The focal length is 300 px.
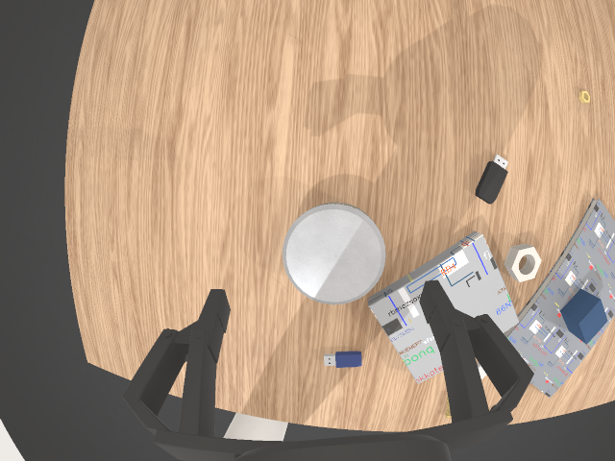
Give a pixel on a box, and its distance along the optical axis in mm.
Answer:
(463,286), 244 mm

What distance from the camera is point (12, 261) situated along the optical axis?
136.0 cm

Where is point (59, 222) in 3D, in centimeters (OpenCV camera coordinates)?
(-130.8, -4.3, 122.8)

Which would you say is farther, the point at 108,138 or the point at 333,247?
the point at 108,138

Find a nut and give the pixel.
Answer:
(528, 265)

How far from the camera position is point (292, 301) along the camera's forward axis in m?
0.289

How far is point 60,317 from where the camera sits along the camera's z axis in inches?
52.45

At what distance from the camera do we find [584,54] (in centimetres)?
20.3

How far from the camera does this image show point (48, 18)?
1.080 meters

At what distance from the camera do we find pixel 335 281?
0.244 meters

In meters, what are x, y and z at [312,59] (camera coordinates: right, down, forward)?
(0.005, -0.160, 0.253)

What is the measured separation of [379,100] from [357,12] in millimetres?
96

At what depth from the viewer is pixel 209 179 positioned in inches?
11.13

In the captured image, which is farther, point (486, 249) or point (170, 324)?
point (170, 324)

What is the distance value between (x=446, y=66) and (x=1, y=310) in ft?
9.757

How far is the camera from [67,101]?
1.126 m

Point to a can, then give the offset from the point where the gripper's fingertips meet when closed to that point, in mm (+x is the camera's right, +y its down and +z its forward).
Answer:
(333, 254), offset (11, -15, 90)

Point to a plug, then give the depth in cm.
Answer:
(492, 180), 23.7 cm

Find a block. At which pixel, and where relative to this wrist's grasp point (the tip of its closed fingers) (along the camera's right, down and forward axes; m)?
[584,315], offset (0.267, 0.051, 0.055)

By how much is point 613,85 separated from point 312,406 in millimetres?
532

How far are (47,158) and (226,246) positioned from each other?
1654mm

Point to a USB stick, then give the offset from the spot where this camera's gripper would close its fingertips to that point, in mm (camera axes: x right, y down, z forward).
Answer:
(343,359), offset (26, 94, 130)

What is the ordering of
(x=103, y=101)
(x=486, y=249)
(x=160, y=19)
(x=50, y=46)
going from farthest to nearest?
1. (x=50, y=46)
2. (x=103, y=101)
3. (x=160, y=19)
4. (x=486, y=249)
